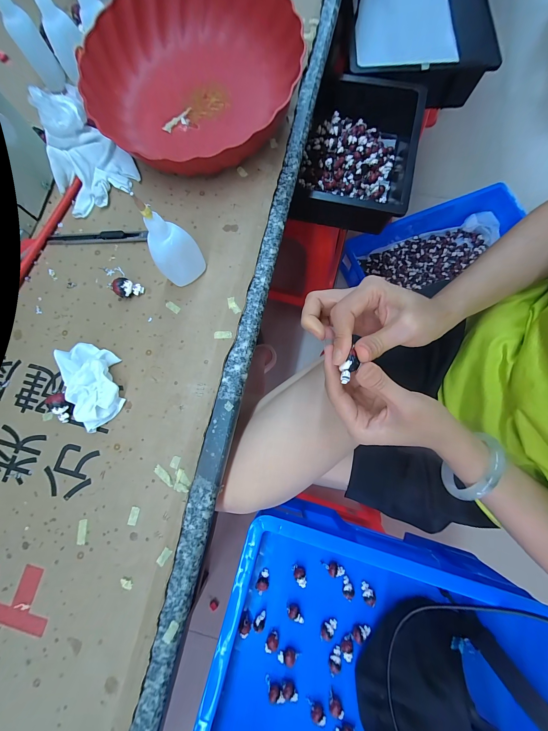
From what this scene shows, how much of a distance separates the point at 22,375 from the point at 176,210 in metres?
0.25

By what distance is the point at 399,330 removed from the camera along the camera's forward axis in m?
0.21

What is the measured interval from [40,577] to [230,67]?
608mm

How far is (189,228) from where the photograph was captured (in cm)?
30.0

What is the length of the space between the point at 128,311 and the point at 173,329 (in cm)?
5.6

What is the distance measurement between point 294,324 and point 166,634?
918 mm

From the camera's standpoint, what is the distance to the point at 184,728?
2.854 feet

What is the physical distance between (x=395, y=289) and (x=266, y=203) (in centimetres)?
19.1

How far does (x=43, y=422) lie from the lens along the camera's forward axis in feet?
0.87

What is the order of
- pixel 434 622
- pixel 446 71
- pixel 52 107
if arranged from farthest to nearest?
1. pixel 446 71
2. pixel 434 622
3. pixel 52 107

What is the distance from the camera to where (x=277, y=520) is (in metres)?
0.34

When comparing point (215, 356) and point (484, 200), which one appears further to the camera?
point (484, 200)

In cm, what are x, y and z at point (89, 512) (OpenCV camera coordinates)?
(-17.6, 14.1, 24.6)

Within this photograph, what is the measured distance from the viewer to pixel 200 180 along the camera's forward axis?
0.31 meters

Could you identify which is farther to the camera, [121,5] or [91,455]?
[121,5]

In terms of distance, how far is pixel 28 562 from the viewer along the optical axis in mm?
239

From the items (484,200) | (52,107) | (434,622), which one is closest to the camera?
(52,107)

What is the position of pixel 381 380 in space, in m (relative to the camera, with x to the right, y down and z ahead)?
(0.086, 0.012, 0.206)

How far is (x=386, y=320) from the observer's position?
223mm

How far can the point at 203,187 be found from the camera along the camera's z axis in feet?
1.01

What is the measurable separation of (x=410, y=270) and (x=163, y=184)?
1.02 meters

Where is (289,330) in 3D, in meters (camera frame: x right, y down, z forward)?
(0.064, -0.142, 1.040)

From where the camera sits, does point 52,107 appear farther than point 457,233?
No
